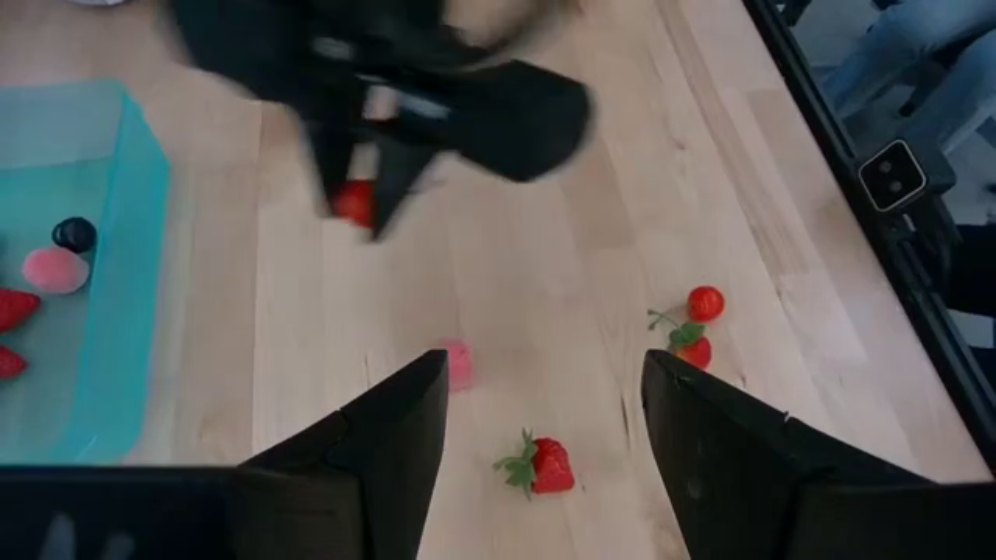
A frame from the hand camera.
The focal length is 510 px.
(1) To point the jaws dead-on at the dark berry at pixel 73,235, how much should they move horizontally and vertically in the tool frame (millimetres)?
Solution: Left 311 millimetres, then down 31 millimetres
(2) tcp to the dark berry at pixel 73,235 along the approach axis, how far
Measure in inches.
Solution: 9.5 inches
